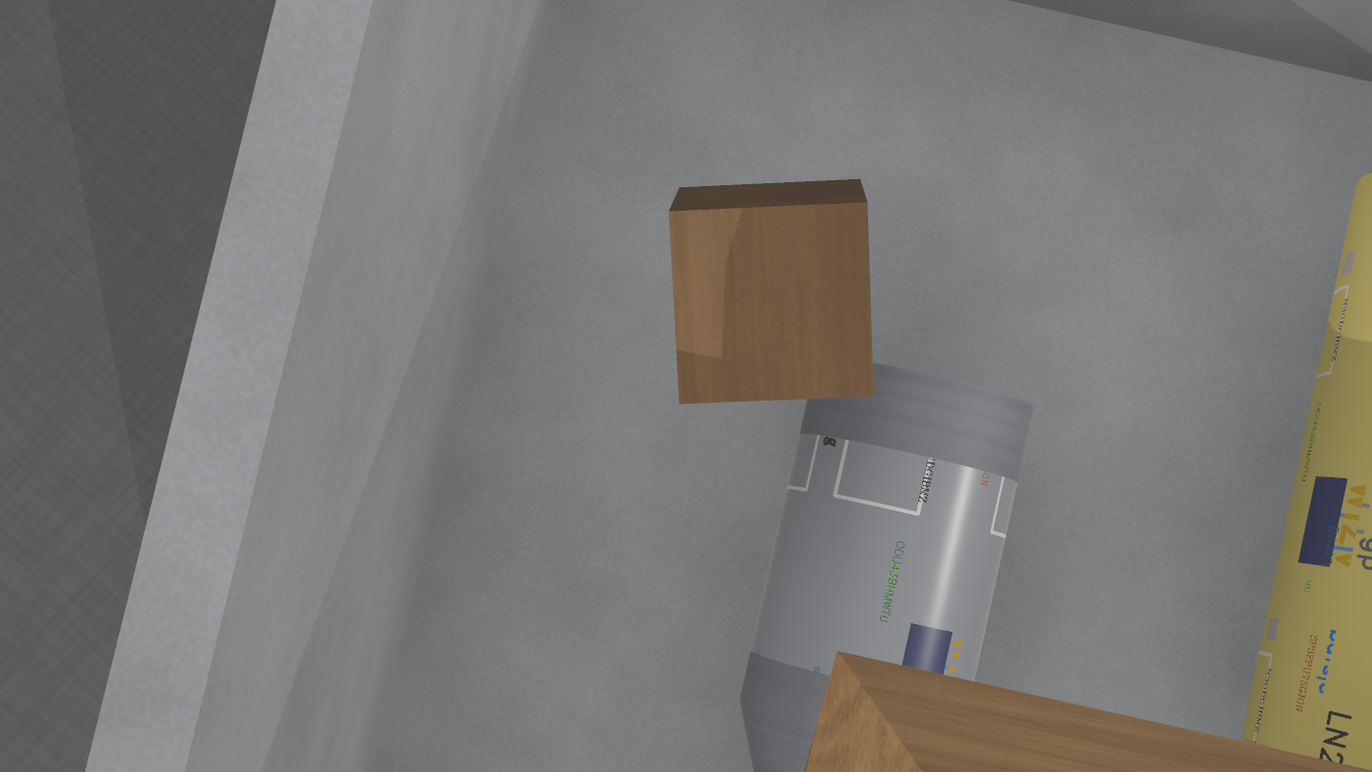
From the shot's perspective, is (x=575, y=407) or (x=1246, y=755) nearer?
(x=1246, y=755)

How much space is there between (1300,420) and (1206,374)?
0.021m

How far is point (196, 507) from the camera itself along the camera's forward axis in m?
0.230

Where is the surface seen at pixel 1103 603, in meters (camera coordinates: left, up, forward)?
(-0.085, -0.045, 0.395)

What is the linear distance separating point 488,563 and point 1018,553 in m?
0.108

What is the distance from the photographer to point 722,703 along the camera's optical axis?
39.4 cm

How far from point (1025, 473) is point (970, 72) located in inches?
3.31

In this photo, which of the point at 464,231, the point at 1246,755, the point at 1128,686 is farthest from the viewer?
the point at 1128,686

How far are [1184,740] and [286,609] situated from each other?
0.138 metres

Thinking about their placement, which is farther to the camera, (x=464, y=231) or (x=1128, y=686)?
(x=1128, y=686)

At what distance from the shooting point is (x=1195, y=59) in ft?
1.322

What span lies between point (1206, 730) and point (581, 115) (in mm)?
180

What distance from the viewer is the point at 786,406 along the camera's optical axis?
398 mm

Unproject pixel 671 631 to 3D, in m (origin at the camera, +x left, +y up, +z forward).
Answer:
(0.003, -0.050, 0.395)

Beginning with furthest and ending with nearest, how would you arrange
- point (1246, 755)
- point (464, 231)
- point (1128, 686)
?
point (1128, 686)
point (464, 231)
point (1246, 755)

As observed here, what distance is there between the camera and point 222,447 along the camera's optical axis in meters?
0.231

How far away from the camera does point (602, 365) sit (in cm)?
39.9

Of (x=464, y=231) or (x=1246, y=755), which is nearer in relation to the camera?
(x=1246, y=755)

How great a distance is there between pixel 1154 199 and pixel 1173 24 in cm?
3.6

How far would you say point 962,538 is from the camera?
1.170ft

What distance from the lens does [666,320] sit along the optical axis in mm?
399

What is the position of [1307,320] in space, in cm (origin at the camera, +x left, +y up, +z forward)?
(-12.8, 1.3, 39.9)

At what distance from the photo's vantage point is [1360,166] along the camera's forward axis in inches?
15.80
